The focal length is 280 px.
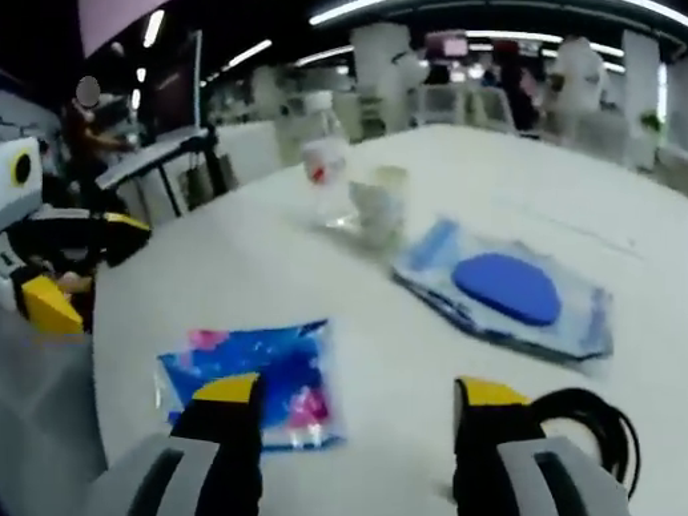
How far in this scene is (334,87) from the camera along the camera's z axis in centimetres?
453.1

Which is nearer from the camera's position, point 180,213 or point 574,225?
point 574,225

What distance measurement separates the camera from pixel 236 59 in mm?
3997

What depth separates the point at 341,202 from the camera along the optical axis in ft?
1.18

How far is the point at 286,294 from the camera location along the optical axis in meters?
0.28

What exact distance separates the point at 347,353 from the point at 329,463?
89 millimetres

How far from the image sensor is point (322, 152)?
31.7 centimetres

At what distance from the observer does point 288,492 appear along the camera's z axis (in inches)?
4.83

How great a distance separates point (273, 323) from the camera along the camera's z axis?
9.63 inches

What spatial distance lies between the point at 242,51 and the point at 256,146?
3943mm

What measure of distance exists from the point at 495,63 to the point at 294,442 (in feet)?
11.34

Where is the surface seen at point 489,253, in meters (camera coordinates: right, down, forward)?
(0.148, -0.005, 0.262)

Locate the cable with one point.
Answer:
(596,427)

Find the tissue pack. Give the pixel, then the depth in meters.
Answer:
(288,369), 0.173 meters

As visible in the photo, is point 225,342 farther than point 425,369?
Yes

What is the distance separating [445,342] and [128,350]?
1.032ft

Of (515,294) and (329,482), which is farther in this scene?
(515,294)

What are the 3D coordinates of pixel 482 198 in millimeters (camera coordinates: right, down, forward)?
(217, -93, 400)

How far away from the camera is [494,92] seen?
1.69m
